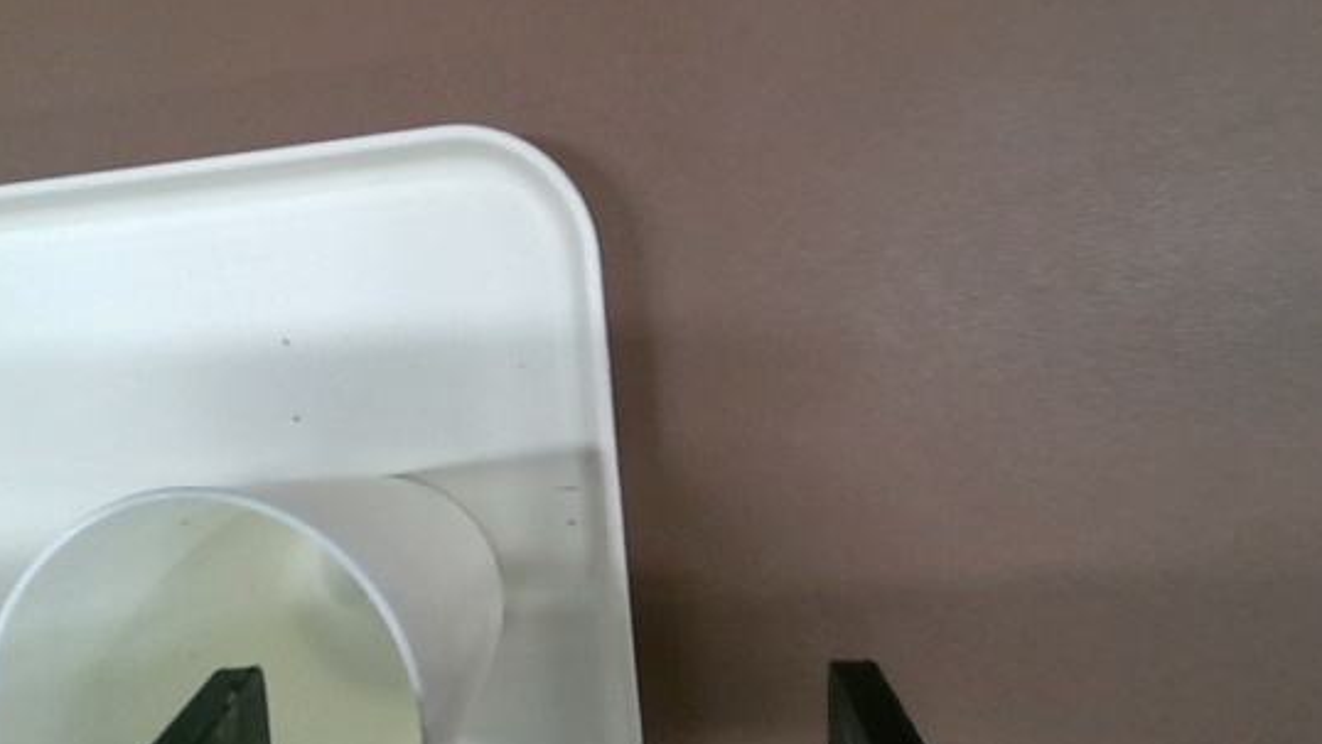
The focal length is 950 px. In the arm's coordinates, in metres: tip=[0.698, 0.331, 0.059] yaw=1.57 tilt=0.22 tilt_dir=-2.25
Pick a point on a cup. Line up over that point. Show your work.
Cup: pixel (404, 649)
Spot straight below the gripper: (603, 596)
Gap right in the image ~ -0.018 m
Gap up in the image ~ 0.010 m (measured in the arm's xy plane; from this camera angle, the point appears below the landing spot)
Image right, in the arm's axes = (cos(yaw), sin(yaw)) = (cos(1.57), sin(1.57)) = (0.001, 1.000)
Image up, in the arm's axes = (-sin(yaw), cos(yaw)) = (-1.000, 0.001)
Move = gap right * image right + gap up * image up = -0.018 * (0.001, 1.000) + 0.010 * (-1.000, 0.001) = (-0.010, -0.018) m
Target = tip + move = (0.698, 0.331) + (-0.010, -0.018) = (0.688, 0.313) m
Length of the move = sqrt((-0.010)**2 + (-0.018)**2) = 0.021 m
Already lined up (within 0.02 m)? 0.021 >= 0.02, so no
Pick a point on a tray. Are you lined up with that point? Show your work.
Tray: pixel (367, 305)
Spot straight below the gripper: (603, 596)
Gap right in the image ~ -0.057 m
Gap up in the image ~ 0.069 m
Image right, in the arm's axes = (cos(yaw), sin(yaw)) = (cos(1.57), sin(1.57)) = (0.001, 1.000)
Image up, in the arm's axes = (-sin(yaw), cos(yaw)) = (-1.000, 0.001)
Move = gap right * image right + gap up * image up = -0.057 * (0.001, 1.000) + 0.069 * (-1.000, 0.001) = (-0.069, -0.057) m
Target = tip + move = (0.698, 0.331) + (-0.069, -0.057) = (0.629, 0.274) m
Length of the move = sqrt((-0.069)**2 + (-0.057)**2) = 0.089 m
Lined up (within 0.02 m)? 0.089 >= 0.02, so no
